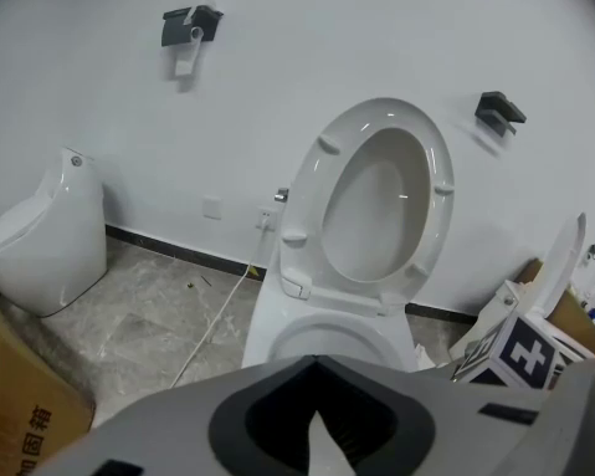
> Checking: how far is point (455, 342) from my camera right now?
Roughly 30.9 inches from the viewpoint.
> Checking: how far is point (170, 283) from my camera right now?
Roughly 31.3 inches from the viewpoint.
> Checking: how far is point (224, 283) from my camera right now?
Roughly 34.2 inches from the viewpoint.
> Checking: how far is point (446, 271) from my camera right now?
Roughly 30.6 inches from the viewpoint.
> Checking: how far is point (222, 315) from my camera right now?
Roughly 28.4 inches from the viewpoint.
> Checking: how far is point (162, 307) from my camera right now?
Roughly 26.7 inches from the viewpoint.
